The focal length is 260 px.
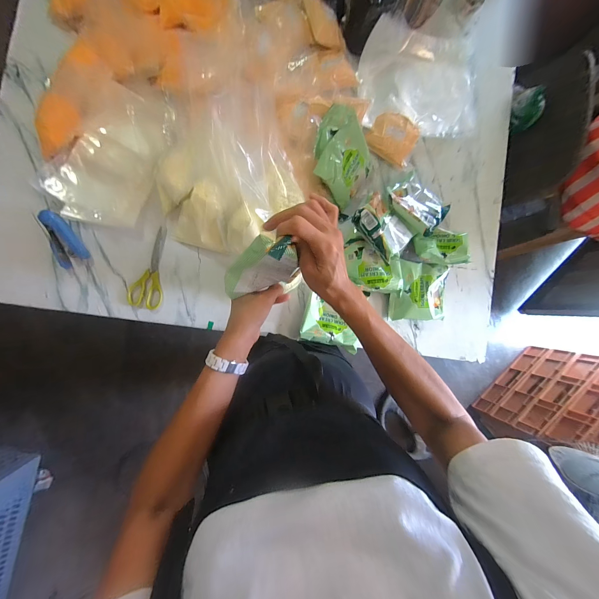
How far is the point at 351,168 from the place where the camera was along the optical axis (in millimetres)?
588

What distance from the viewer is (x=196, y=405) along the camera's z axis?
0.301m

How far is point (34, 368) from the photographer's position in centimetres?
131.8

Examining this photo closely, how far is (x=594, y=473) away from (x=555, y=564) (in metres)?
0.745

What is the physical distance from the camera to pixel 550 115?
120.0 centimetres

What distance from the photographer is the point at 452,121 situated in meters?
0.703

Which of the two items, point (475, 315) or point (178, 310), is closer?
point (178, 310)

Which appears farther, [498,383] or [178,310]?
[498,383]

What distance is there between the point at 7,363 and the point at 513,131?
2857 millimetres

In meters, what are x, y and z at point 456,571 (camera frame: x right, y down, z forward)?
(0.094, 0.162, 0.155)

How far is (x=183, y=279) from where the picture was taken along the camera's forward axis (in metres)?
0.605

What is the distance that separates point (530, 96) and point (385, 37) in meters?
1.179

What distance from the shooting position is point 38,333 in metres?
1.388

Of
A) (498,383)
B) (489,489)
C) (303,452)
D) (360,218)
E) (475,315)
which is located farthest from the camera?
(498,383)

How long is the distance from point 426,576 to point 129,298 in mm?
639

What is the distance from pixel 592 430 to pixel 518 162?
4.489ft

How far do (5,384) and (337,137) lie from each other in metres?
1.747

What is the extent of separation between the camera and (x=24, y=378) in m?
1.271

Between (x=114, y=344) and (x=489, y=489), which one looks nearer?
(x=489, y=489)

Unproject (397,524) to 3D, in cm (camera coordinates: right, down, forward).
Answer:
(6.5, 15.0, 17.4)

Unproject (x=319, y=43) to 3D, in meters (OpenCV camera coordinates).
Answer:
(0.048, -0.601, 0.610)

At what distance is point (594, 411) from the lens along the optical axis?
1.044 m

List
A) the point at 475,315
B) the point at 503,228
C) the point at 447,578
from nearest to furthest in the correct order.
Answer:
the point at 447,578, the point at 475,315, the point at 503,228
